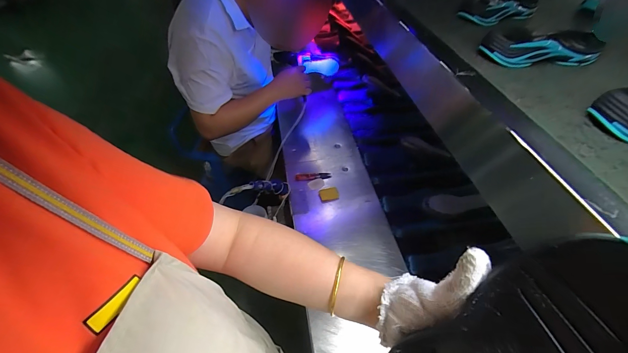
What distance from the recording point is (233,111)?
0.87 m

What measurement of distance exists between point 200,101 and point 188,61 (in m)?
0.11

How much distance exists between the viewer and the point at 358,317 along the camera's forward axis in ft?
1.00

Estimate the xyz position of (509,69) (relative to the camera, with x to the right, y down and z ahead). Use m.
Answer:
(0.300, -0.165, 0.454)

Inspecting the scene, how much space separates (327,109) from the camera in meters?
1.13

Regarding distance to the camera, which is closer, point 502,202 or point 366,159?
point 502,202

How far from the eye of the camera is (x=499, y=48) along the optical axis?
44.9 cm

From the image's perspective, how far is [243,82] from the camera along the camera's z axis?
93.5 cm

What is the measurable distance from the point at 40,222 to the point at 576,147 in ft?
1.53

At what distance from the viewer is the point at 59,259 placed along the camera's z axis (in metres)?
0.16

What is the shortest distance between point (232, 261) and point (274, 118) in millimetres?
898

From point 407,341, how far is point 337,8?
2.00 meters

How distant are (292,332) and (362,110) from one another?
2.855 ft

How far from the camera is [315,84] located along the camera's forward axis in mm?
1114

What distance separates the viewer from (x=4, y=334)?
0.452ft

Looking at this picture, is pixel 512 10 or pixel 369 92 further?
pixel 369 92

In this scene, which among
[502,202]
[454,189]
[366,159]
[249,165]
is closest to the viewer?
[502,202]

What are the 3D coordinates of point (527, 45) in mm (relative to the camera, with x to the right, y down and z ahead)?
(316, -193, 437)

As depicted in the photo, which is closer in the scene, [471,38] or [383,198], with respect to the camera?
[471,38]

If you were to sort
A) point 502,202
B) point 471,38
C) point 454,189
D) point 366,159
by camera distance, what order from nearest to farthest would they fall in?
point 502,202, point 471,38, point 454,189, point 366,159

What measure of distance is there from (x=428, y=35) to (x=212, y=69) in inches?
22.03

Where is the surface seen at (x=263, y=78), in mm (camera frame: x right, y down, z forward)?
(-175, -339, 1022)

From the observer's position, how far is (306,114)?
41.36 inches
